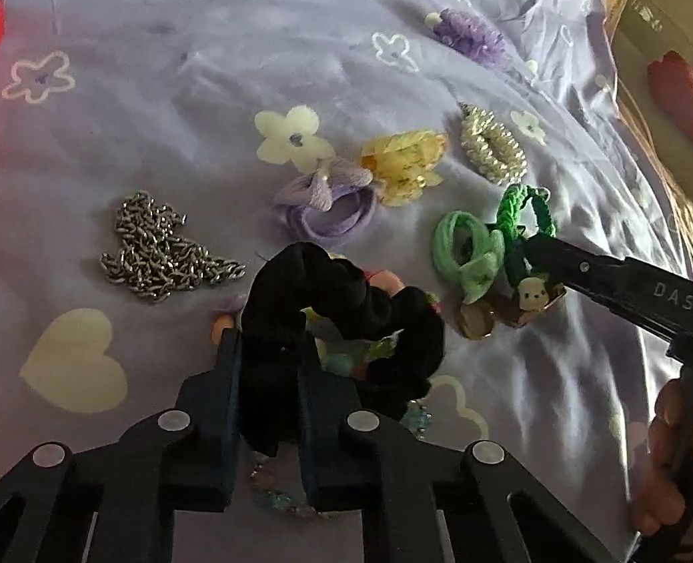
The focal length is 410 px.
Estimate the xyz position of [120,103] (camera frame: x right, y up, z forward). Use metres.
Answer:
(-0.108, 0.086, 0.165)

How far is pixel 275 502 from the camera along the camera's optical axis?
0.12 m

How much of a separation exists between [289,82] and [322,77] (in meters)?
0.03

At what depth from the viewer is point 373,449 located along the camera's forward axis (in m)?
0.08

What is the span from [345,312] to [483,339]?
9.9 cm

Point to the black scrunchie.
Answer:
[345, 314]

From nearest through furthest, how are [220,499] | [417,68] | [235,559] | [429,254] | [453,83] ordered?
[220,499], [235,559], [429,254], [417,68], [453,83]

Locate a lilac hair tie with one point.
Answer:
[329, 207]

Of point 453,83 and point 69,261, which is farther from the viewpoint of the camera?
point 453,83

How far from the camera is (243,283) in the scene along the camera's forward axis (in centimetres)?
15.5

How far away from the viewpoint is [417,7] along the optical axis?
35.4 centimetres

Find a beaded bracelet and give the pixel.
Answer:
[285, 497]

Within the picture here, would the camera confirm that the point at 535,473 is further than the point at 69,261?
Yes

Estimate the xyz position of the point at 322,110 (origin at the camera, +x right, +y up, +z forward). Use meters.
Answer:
(-0.011, 0.093, 0.212)

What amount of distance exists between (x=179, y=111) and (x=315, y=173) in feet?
0.25

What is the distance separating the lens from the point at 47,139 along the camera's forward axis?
0.462 feet

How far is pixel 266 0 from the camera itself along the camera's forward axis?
237mm

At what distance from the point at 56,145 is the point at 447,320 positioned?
198 mm

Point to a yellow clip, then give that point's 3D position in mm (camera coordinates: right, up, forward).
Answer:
[405,164], at (30, 56, 194)

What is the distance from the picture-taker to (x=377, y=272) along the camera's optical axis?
0.576ft

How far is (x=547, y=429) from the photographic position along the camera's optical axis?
178 millimetres
